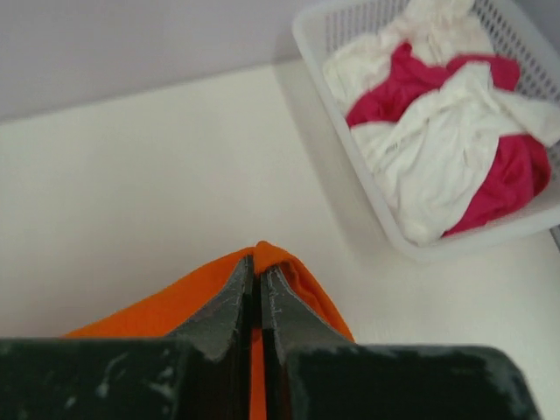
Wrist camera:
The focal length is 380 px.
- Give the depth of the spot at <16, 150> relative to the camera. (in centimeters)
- 54.3 cm
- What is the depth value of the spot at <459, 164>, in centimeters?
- 43.9 cm
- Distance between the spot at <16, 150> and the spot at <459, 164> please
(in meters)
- 0.606 m
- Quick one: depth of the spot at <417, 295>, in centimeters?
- 45.0 cm
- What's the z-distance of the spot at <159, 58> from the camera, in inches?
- 20.5 in
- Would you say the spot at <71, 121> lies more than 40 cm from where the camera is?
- yep
